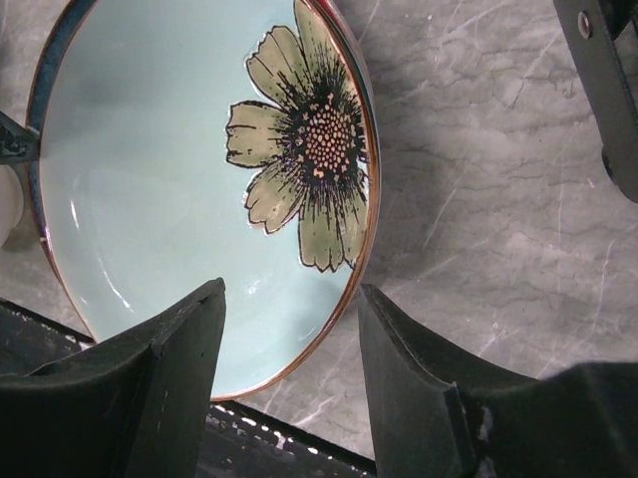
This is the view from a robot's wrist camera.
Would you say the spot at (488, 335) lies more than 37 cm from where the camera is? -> No
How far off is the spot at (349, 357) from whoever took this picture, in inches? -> Approx. 9.0 in
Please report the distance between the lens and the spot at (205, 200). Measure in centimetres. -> Approx. 20.5 cm
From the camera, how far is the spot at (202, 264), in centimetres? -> Approx. 20.9 cm
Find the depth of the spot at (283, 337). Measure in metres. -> Approx. 0.186 m
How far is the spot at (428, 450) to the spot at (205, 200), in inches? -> Approx. 6.5 in
